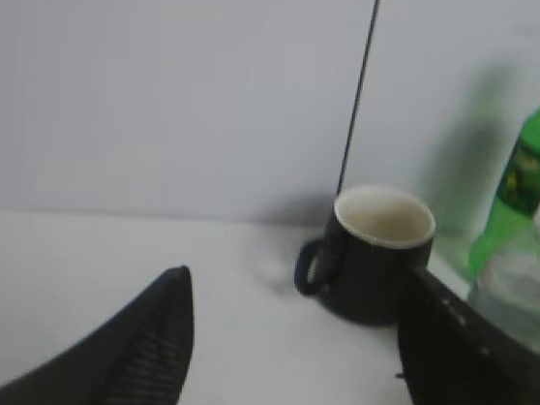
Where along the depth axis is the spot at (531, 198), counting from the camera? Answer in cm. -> The camera is separated from the spot at (531, 198) by 36.5 cm.
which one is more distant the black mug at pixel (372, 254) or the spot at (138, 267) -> Between the black mug at pixel (372, 254) and the spot at (138, 267), the object deeper in the scene is the spot at (138, 267).
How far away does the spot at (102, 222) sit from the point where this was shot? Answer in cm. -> By my estimate, the spot at (102, 222) is 45.9 cm from the camera.
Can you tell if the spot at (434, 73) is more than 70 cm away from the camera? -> nope
